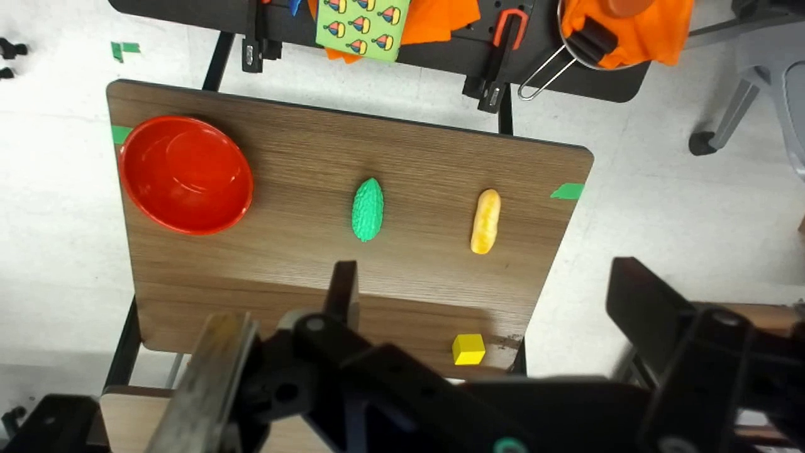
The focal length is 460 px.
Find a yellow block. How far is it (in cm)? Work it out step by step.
Location: (468, 348)
Edges: (451, 349), (485, 349)
Span in the image = 485 - 451 = 34 px
Physical span ≈ 5.8 cm
Depth = focal length * physical span / span in the image = 460 * 5.8 / 34 = 78.5 cm
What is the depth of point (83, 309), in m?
1.610
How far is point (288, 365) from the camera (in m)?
0.109
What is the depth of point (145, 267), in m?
0.701
